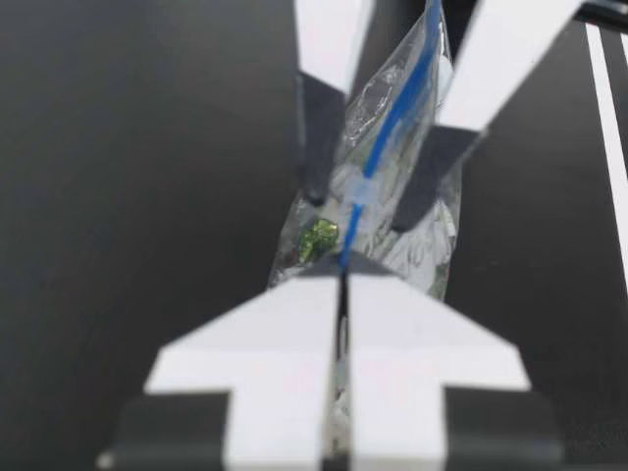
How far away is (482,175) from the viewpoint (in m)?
0.367

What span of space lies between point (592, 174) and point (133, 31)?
1.011 feet

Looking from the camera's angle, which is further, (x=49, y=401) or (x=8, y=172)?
(x=8, y=172)

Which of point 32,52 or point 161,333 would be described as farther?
point 32,52

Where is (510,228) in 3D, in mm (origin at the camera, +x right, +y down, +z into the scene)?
(97, -2, 343)

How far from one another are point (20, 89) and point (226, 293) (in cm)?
19.0

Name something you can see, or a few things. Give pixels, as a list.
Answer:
- slider (360, 187)

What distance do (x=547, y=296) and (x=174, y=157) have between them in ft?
0.695

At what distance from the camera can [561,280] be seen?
32.4 centimetres

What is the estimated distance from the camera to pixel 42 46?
15.57 inches

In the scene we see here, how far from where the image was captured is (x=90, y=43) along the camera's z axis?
40.2 cm

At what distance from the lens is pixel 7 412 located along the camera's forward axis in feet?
0.811

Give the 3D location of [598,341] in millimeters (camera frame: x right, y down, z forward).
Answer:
(128, 53, 303)

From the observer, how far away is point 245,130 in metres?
0.367

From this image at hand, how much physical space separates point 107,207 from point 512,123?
252mm

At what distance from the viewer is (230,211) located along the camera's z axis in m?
0.327

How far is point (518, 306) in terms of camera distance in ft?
1.017

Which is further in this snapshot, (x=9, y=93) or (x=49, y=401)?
(x=9, y=93)
